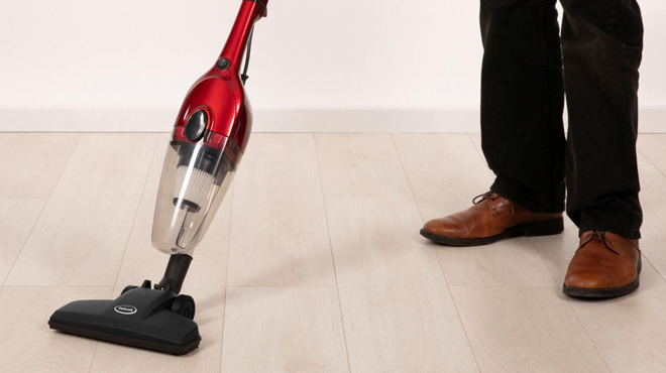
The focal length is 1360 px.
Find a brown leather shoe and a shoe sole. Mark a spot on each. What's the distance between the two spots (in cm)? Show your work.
Brown leather shoe: pixel (490, 223), depth: about 262.1 cm
Shoe sole: pixel (504, 235), depth: about 264.2 cm
Offset in the image plane: about 3.7 cm
Depth offset = 264.2 - 262.1 = 2.1 cm
Distance = sqrt(offset in the image plane^2 + depth offset^2) = sqrt(3.7^2 + 2.1^2) = 4.3 cm
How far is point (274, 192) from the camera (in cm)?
290.0
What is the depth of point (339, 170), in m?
3.070
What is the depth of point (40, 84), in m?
3.400
